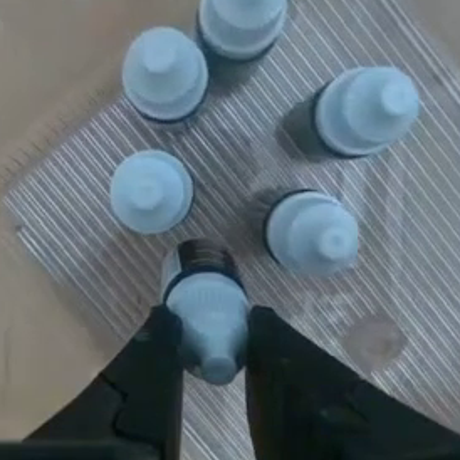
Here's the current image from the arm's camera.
Query: Seen from the camera, which direction should I sweep my arm to get from the white cap at (150, 180) over to the tiny white-capped bottle at (308, 225): right or left?
Result: Right.
Query: Where, left or right, would the tiny white-capped bottle at (308, 225) be in a left-right mirrored copy of the picture?
Result: Left.
Query: In a left-to-right scan of the image, is the white cap at (150, 180) met before or after the midpoint?
Result: Before.
